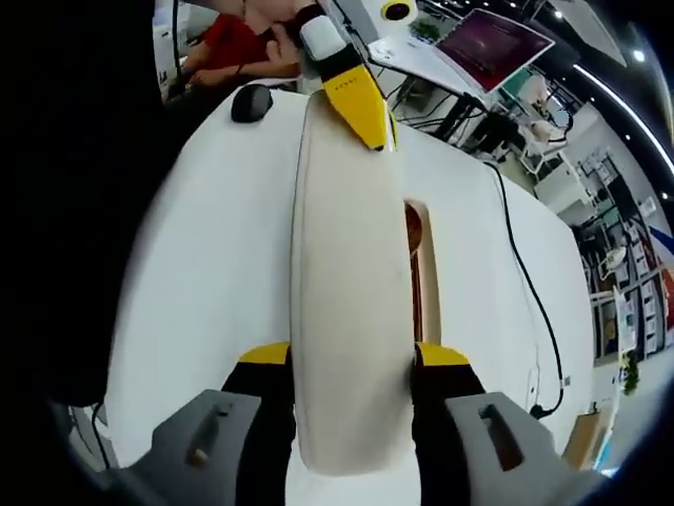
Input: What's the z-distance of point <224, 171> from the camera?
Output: 22.6cm
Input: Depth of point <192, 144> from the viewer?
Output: 22.8cm
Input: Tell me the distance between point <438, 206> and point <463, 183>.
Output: 10.8cm
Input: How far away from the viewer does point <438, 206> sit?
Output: 30.1cm
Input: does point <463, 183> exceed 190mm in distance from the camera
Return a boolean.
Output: true
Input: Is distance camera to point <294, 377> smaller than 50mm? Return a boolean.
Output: false
